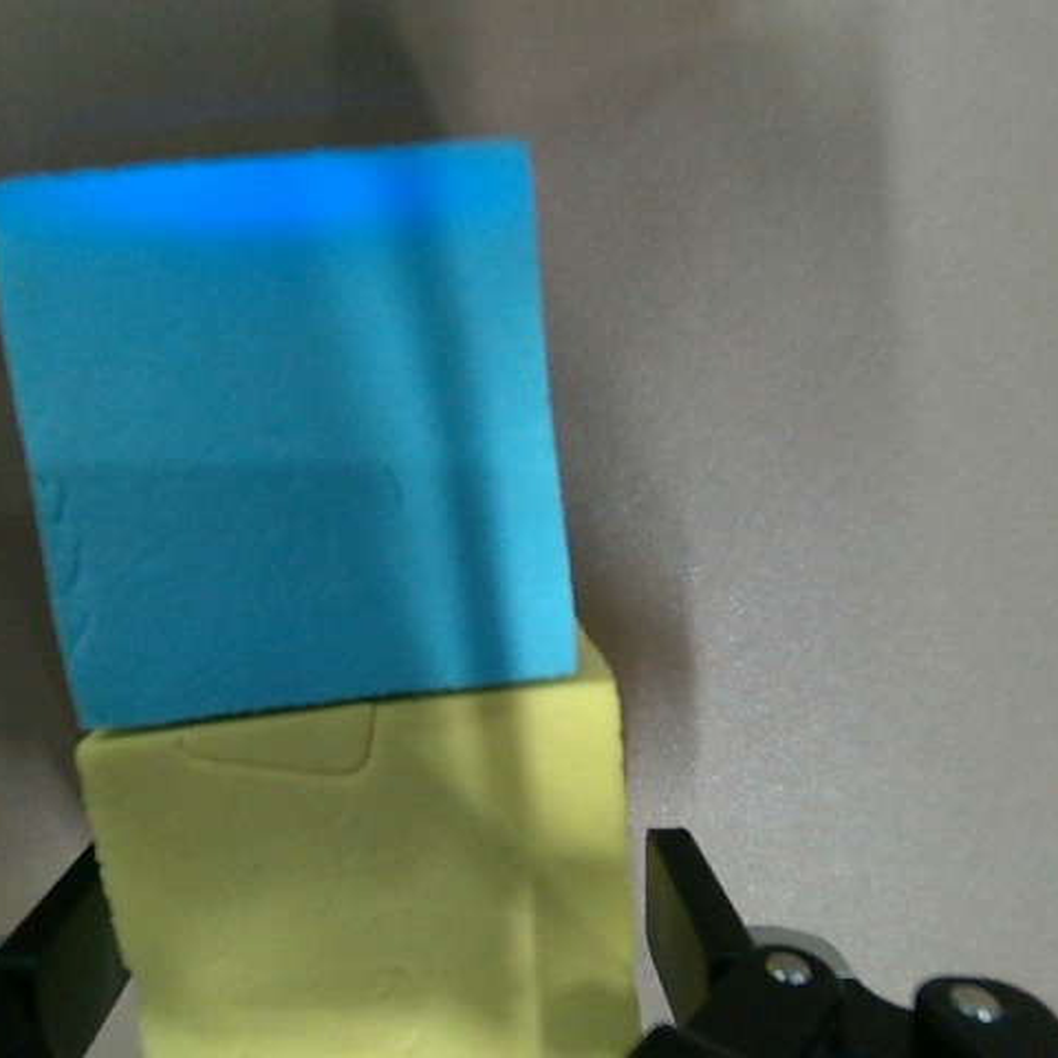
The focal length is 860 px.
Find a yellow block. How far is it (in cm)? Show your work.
Position in the image: (366, 880)
Endpoints: (119, 938), (627, 845)
Size in the image = sqrt((627 - 119)**2 + (938 - 845)**2) = 516 px
True size ~ 6.3 cm
Distance from the camera = focal length * true size / size in the image = 860 * 6.3 / 516 = 10.5 cm
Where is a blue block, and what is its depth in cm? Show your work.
Position in the image: (278, 358)
Endpoints: (252, 159), (307, 705)
Size in the image = sqrt((307 - 252)**2 + (705 - 159)**2) = 549 px
True size ~ 5.9 cm
Distance from the camera = focal length * true size / size in the image = 860 * 5.9 / 549 = 9.2 cm
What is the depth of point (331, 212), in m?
0.089
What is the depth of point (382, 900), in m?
0.103
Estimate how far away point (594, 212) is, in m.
0.143
